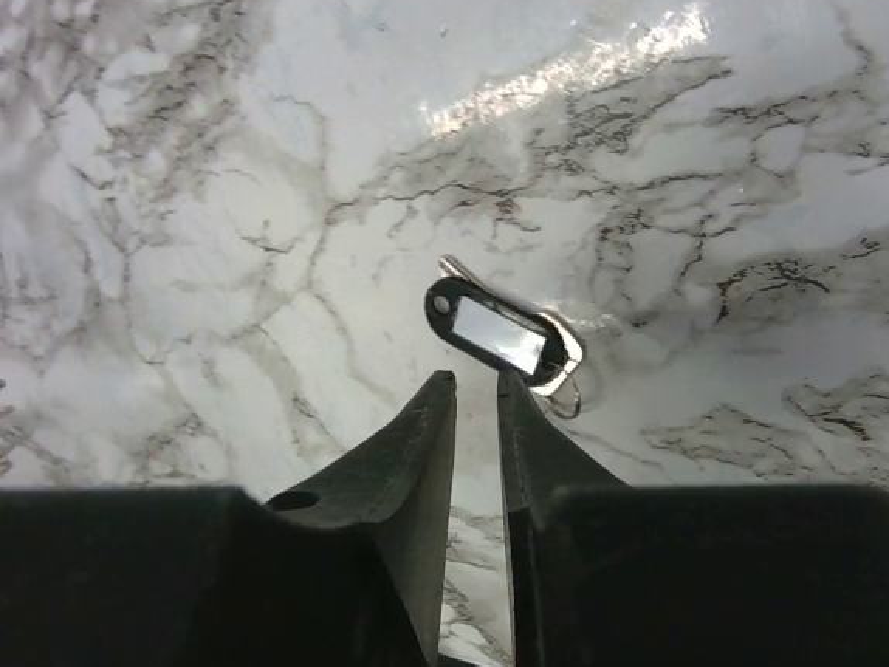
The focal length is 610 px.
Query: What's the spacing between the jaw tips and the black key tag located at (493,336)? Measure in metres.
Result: approx. 0.040 m
